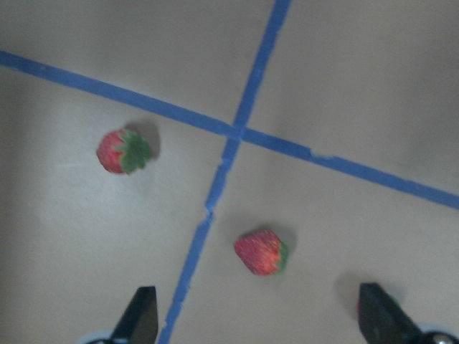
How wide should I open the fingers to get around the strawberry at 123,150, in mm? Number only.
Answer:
32
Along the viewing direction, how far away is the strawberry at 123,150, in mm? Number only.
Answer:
209
